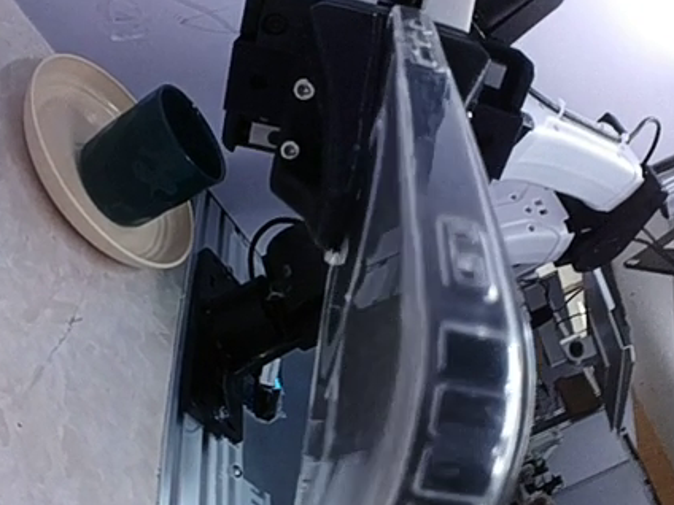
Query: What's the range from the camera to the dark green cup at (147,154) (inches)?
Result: 15.0 in.
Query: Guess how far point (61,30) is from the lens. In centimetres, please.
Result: 50.5 cm.
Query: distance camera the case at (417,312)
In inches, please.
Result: 1.8 in.
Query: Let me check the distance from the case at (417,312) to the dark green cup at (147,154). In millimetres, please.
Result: 370 mm.
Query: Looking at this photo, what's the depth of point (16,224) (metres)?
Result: 0.311 m.
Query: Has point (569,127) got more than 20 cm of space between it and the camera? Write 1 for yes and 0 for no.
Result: 1
